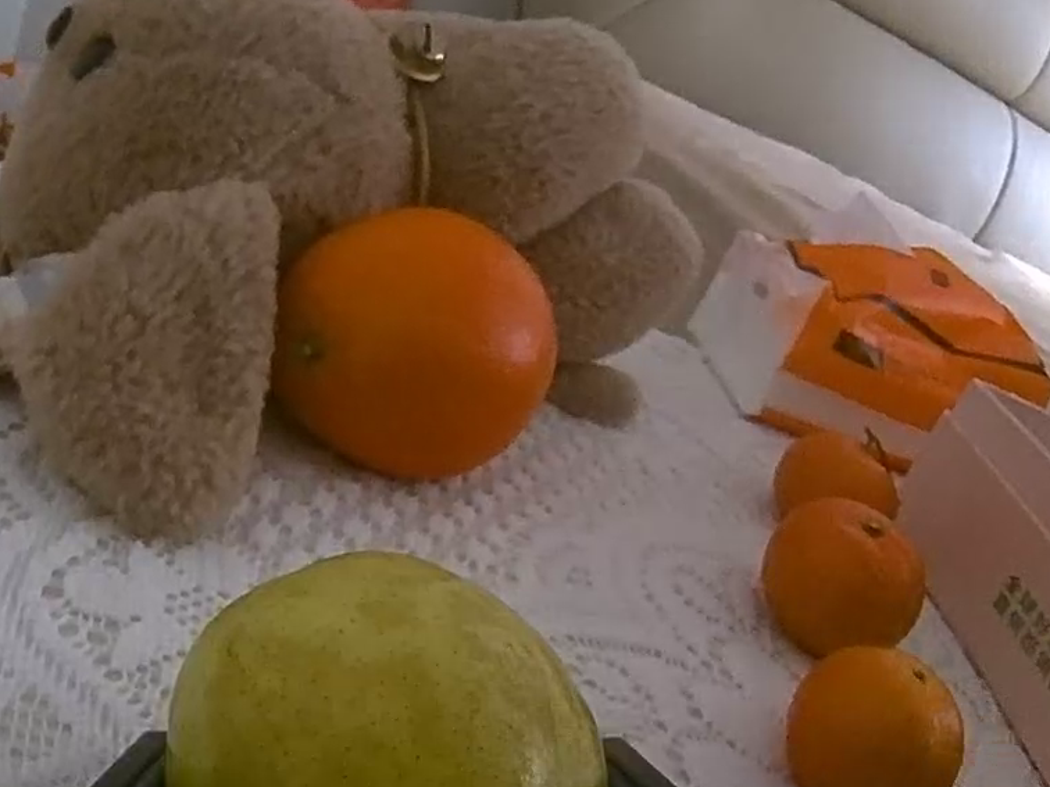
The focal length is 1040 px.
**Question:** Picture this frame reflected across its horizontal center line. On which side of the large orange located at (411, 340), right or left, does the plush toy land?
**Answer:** left

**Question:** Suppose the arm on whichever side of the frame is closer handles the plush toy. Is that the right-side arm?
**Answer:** no

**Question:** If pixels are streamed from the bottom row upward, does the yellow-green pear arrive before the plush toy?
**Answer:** yes

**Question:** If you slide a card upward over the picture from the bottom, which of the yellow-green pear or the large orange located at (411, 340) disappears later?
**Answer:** the large orange

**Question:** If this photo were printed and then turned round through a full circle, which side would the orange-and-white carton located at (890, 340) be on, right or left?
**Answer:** right

